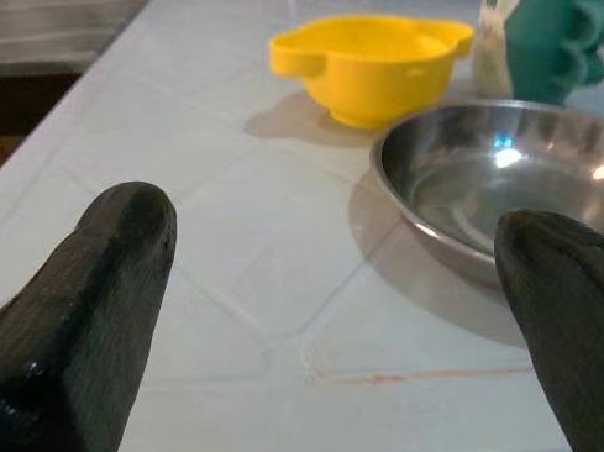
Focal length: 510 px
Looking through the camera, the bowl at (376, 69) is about 0.29 metres away.
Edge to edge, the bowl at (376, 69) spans 0.11 metres.
